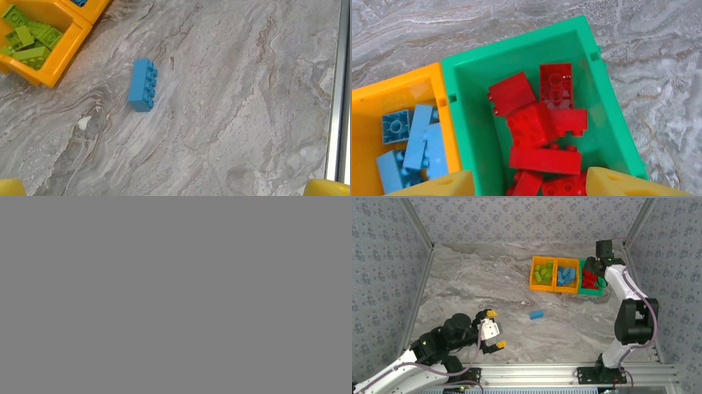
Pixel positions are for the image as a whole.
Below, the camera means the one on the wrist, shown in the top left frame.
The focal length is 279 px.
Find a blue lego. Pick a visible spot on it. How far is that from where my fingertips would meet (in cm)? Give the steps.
Where the fingertips would meet: pixel (163, 195), depth ~ 9.3 cm
Blue lego: pixel (142, 84), depth ~ 34.7 cm
Forward = object depth - fingertip depth = 34.7 - 9.3 = 25.4 cm
Right of the fingertips ~ -2.2 cm
Down from the fingertips ~ -4.3 cm
Distance = sqrt(forward**2 + right**2 + down**2) = sqrt(25.4**2 + (-2.2)**2 + (-4.3)**2) = 25.9 cm
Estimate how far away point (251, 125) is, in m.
0.309
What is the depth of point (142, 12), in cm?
46.2
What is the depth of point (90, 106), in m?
0.396
